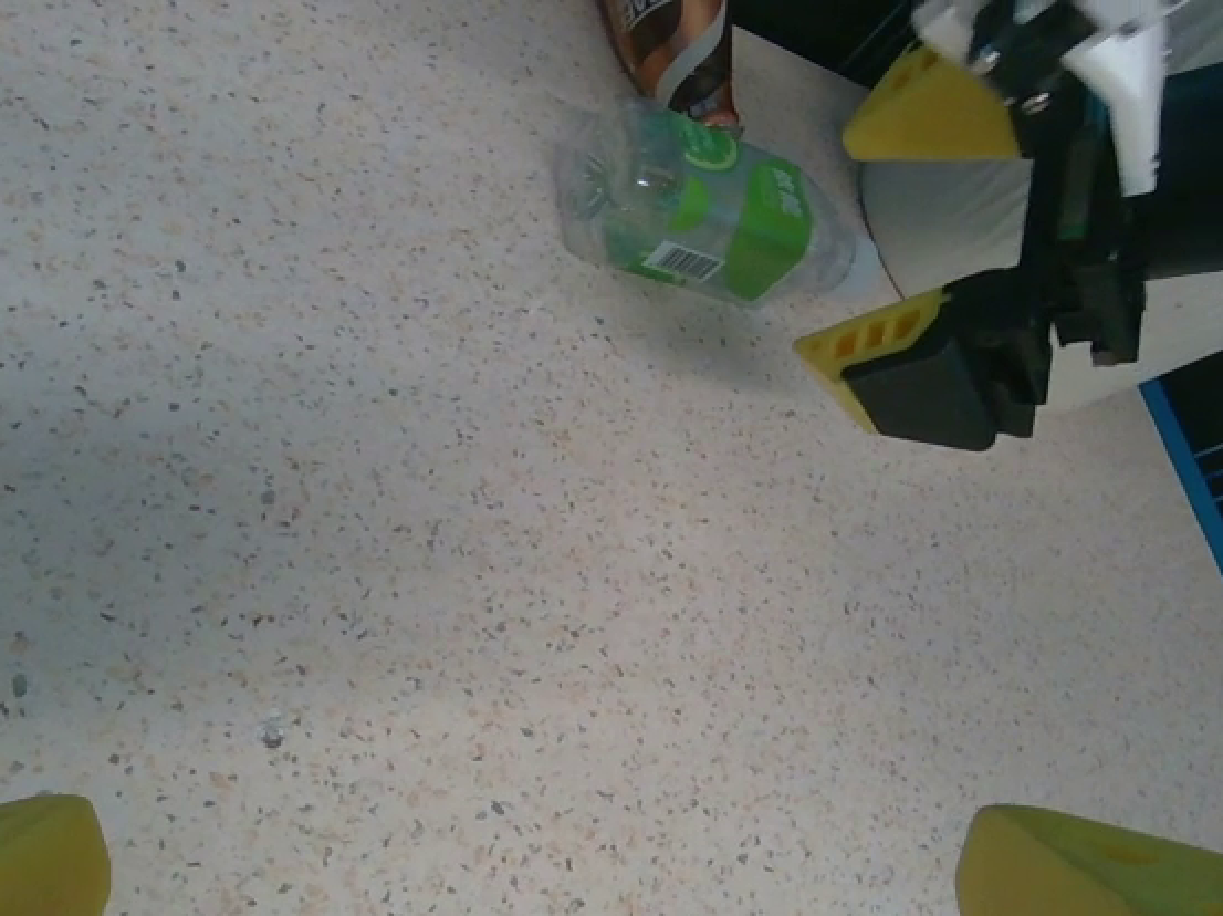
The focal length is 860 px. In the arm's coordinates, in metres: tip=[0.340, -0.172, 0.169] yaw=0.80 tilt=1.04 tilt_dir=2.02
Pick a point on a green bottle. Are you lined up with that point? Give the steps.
Green bottle: at (704, 211)
Going straight down, the gripper lands at: (215, 911)
Offset right in the picture ≈ 0.139 m
Offset up in the picture ≈ 0.262 m
Picture right, in the arm's axes = (cos(yaw), sin(yaw)) = (cos(0.80), sin(0.80)) = (0.697, 0.717)
Picture up, in the arm's axes = (-sin(yaw), cos(yaw)) = (-0.717, 0.697)
Move = offset right × picture right + offset up × picture up = 0.139 × (0.697, 0.717) + 0.262 × (-0.717, 0.697) = (-0.091, 0.282) m
Goal = tip + move = (0.340, -0.172) + (-0.091, 0.282) = (0.249, 0.110) m
Length of the move = √((-0.091)² + 0.282²) = 0.296 m
Lined up (within 0.02 m)? 0.296 ≥ 0.02, so no
